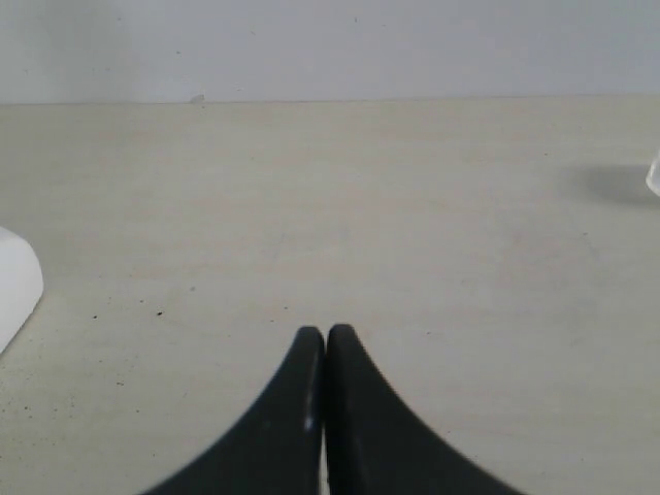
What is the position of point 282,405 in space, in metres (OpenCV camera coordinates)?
(-0.007, 0.028, 0.081)

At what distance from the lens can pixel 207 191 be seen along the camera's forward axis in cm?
51.6

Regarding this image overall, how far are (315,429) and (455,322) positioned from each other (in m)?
0.297

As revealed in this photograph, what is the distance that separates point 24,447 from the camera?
0.981 ft

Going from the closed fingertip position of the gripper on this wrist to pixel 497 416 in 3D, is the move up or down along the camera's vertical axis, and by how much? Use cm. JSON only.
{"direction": "down", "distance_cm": 7.8}

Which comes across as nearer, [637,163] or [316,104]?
[637,163]

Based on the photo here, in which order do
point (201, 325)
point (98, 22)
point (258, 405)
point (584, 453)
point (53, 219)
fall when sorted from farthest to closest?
point (98, 22) > point (53, 219) > point (201, 325) > point (584, 453) > point (258, 405)

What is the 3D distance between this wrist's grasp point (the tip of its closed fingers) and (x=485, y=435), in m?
0.209

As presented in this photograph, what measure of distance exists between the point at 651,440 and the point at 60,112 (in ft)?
2.424

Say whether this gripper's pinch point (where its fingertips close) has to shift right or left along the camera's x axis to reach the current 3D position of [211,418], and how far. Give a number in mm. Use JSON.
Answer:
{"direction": "left", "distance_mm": 69}

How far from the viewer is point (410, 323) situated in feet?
1.177

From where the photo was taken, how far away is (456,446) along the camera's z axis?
0.285 meters

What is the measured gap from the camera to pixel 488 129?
59.5 cm

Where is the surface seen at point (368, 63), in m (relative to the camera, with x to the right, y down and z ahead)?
(0.051, -0.207, 0.644)

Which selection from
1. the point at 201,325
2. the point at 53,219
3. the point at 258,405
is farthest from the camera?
the point at 53,219

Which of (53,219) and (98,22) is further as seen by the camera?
(98,22)

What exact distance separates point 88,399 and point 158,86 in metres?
0.484

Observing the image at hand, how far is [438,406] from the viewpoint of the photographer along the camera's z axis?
305mm

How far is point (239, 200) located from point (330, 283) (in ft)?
0.498

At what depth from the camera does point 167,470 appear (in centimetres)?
28.3

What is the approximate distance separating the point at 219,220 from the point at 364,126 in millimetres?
237

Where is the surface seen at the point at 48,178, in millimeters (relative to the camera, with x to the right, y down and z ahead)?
(-301, -52, 552)

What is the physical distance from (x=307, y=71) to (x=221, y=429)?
0.481 meters

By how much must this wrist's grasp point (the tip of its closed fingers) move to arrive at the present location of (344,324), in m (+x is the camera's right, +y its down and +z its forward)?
(0.012, 0.037, 0.241)

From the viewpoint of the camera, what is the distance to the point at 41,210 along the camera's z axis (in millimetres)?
502

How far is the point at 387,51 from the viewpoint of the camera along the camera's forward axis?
63.2 centimetres

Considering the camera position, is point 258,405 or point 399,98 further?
point 399,98
